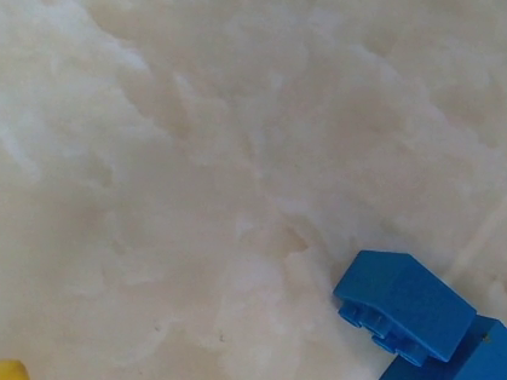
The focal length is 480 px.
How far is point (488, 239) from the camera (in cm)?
18.8
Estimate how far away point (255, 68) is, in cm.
16.6
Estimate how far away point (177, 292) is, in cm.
15.5
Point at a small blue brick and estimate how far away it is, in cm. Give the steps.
Pixel: (415, 318)
Edges: (350, 266), (456, 347)
Apparent size = sqrt((456 - 350)^2 + (347 - 266)^2) = 133 px
Real size: about 4.3 cm
Depth = focal length * real size / apparent size = 480 * 4.3 / 133 = 15.5 cm
